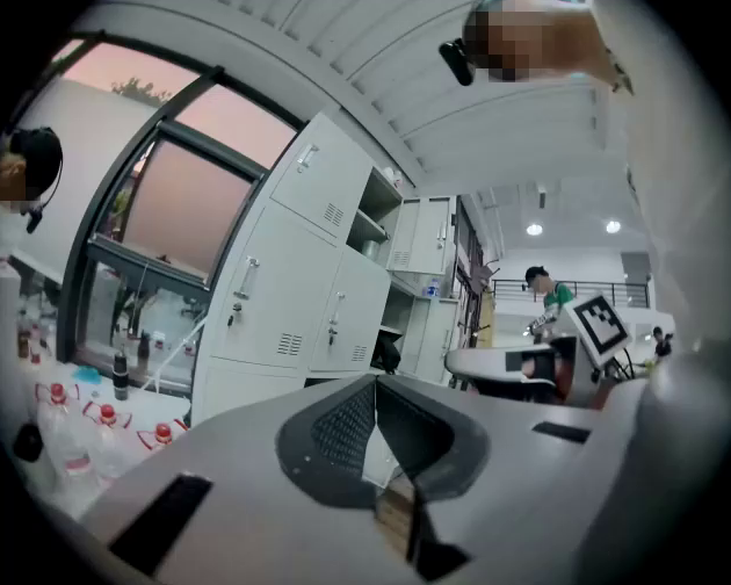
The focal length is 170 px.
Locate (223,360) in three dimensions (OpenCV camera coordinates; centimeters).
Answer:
(-35.7, 17.1, 35.7)

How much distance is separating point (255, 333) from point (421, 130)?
197.2 centimetres

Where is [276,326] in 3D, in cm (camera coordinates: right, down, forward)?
(-24.7, 9.6, 45.7)

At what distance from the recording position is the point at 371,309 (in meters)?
0.713

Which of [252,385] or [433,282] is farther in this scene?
[433,282]

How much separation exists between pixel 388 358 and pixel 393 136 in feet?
6.144

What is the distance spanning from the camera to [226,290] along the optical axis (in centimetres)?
36.5

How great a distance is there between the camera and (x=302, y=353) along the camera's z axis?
51.1 centimetres

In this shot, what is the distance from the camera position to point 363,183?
0.653 meters

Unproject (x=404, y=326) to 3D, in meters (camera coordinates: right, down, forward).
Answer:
(0.216, 0.192, 0.954)

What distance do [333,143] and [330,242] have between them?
0.397 meters

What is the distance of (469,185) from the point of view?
4.668 feet

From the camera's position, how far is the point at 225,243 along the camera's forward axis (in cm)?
93.2

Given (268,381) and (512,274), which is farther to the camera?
(512,274)

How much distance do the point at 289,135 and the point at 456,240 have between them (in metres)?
3.645

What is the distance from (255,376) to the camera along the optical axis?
41.3cm

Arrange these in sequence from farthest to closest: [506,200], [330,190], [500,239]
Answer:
[500,239], [506,200], [330,190]

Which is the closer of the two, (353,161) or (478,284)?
(353,161)

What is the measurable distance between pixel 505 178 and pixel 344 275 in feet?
5.739

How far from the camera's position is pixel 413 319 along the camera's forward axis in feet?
3.041

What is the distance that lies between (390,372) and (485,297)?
3.812 ft

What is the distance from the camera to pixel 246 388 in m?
0.392

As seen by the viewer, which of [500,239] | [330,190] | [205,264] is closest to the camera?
[330,190]
